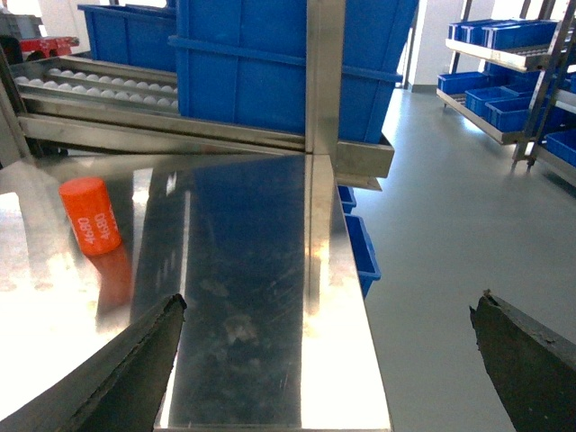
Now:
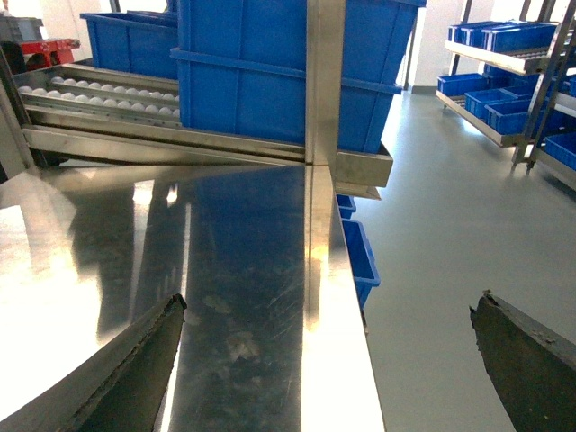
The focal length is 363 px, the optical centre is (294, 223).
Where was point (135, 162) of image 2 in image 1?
[133, 151]
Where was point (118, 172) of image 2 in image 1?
[116, 161]
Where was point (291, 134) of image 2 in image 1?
[290, 124]
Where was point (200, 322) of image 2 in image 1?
[197, 305]
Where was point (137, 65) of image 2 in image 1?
[135, 57]
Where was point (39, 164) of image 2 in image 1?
[35, 153]
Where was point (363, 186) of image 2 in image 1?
[363, 177]
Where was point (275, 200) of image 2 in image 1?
[275, 187]
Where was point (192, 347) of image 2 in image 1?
[189, 330]
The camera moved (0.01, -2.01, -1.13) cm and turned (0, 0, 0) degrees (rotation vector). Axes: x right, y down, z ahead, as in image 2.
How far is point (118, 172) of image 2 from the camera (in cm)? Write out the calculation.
In image 1: (116, 161)
Lens distortion: small
Without the rotation = (116, 161) rotated by (0, 0, 0) degrees = (116, 161)
Disparity in y = 161 − 172 = -11 px
Pixels from centre = 161 − 223 = -62 px
Depth = (focal length × move down − pixels from centre × move ahead) ÷ disparity = (363 × (-2.01) − (-62) × (-1.13)) ÷ (-11) = (-729.63 − 70.06) ÷ (-11) = -799.69 ÷ (-11) = 72.7 cm
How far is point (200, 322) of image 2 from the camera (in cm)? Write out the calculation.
In image 1: (197, 305)
Lens distortion: small
Without the rotation = (197, 305) rotated by (0, 0, 0) degrees = (197, 305)
Disparity in y = 305 − 322 = -17 px
Pixels from centre = 305 − 223 = 82 px
Depth = (focal length × move down − pixels from centre × move ahead) ÷ disparity = (363 × (-2.01) − 82 × (-1.13)) ÷ (-17) = (-729.63 − (-92.66)) ÷ (-17) = -636.97 ÷ (-17) = 37.5 cm
